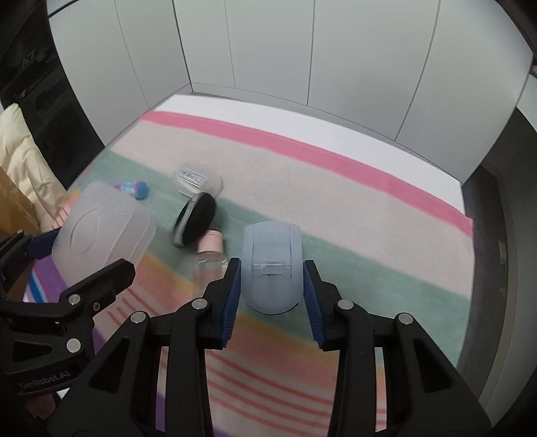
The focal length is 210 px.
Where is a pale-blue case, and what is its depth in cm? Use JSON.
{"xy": [271, 269], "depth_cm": 11.4}
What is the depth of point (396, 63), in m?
0.517
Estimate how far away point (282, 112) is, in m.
0.277
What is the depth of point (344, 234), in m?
0.177
